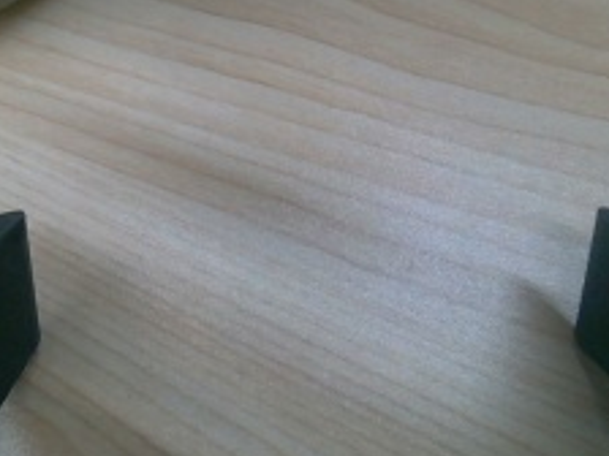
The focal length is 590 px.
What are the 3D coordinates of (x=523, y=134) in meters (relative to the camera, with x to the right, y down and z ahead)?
(0.062, -0.027, 0.174)

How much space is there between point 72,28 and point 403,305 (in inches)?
5.15

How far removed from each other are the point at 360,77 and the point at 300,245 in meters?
0.06

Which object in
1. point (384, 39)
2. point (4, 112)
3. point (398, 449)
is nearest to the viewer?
point (398, 449)

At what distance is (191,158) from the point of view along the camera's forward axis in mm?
161

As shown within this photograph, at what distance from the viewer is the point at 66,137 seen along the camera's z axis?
160 mm

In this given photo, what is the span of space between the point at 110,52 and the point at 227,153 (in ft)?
0.17

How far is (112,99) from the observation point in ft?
0.55

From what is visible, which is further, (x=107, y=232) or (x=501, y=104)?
(x=501, y=104)

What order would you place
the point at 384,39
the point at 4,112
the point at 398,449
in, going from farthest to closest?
the point at 384,39
the point at 4,112
the point at 398,449

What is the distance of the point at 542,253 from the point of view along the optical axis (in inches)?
6.20

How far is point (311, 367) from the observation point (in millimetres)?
139

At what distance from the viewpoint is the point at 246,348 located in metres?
0.14

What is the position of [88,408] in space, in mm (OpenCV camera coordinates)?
(-48, 40, 130)

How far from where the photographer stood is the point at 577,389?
5.62 inches

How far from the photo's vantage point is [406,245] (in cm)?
15.5

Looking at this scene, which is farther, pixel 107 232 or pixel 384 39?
pixel 384 39

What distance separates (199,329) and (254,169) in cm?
4.6

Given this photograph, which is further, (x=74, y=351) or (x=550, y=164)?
(x=550, y=164)

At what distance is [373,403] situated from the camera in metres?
0.14

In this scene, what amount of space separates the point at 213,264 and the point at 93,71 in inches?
2.88

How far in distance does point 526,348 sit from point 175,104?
112mm

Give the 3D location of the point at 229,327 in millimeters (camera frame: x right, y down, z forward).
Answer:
(-18, 23, 141)
